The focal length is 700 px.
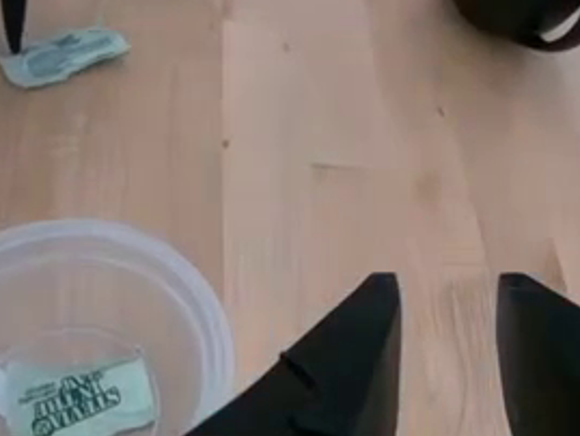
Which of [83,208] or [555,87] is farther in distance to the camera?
[555,87]

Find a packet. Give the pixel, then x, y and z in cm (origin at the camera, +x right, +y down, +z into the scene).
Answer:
(80, 393), at (-7.7, 6.5, 27.5)

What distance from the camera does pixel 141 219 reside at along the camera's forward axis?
1.086 feet

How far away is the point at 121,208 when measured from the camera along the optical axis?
0.332 meters

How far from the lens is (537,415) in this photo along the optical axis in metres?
0.083

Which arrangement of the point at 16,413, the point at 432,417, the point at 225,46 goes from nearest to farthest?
the point at 16,413 → the point at 432,417 → the point at 225,46

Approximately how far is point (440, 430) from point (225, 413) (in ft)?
0.882

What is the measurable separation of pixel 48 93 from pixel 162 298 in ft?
0.471

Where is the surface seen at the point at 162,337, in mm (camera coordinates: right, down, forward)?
(-48, 46, 279)

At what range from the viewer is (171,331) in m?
0.274

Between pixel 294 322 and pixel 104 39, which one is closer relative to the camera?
pixel 294 322

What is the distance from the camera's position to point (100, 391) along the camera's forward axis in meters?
0.277

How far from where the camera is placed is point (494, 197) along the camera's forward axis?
0.393 meters

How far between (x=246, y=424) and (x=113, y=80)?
329 mm

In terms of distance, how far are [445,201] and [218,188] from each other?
125mm

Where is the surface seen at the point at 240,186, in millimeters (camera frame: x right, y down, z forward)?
(-23, -16, 354)

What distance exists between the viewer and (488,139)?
1.367 feet

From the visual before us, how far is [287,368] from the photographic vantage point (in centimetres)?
7.5
